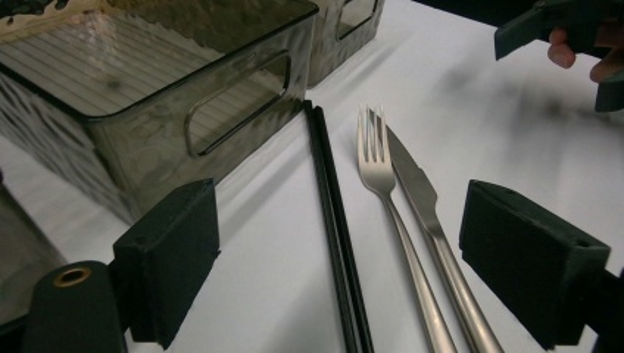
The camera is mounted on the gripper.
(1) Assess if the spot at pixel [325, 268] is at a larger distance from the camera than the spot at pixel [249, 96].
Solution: nope
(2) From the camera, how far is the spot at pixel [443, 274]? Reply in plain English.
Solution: The distance between the lens and the spot at pixel [443, 274] is 16.6 centimetres.
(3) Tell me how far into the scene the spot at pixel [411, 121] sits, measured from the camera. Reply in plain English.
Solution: In this image, the depth of the spot at pixel [411, 121] is roughly 26.0 centimetres.
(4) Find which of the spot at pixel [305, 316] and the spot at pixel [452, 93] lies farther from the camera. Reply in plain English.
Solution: Depth comparison of the spot at pixel [305, 316] and the spot at pixel [452, 93]: the farther is the spot at pixel [452, 93].
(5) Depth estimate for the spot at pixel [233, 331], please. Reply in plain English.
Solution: Looking through the camera, the spot at pixel [233, 331] is about 13.9 centimetres away.
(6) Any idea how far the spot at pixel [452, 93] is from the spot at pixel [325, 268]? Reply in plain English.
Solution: The distance from the spot at pixel [452, 93] to the spot at pixel [325, 268] is 22.2 centimetres.
